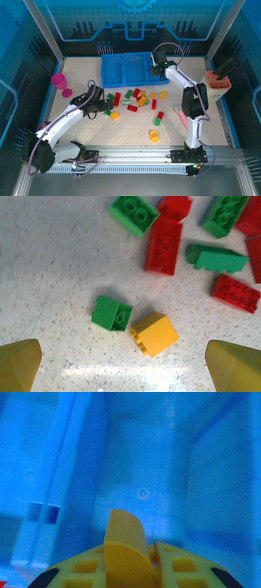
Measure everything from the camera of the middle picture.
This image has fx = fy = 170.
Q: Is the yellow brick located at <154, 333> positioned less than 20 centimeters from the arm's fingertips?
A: Yes
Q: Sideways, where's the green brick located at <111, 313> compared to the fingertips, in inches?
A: Left 0.5 inches
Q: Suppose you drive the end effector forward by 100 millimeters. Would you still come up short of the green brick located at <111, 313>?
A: No
